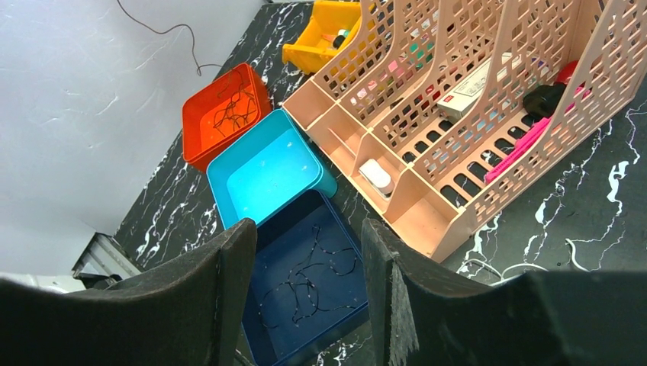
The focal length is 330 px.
Looking at the gripper, you'd find the dark blue tray @ (286, 342) off to the left in this shot.
In image terms, the vertical direction the peach file rack @ (367, 133) must move to reach the dark blue tray @ (286, 342) is down.
In the image, the sideways direction toward the peach file rack @ (367, 133) for the gripper is right.
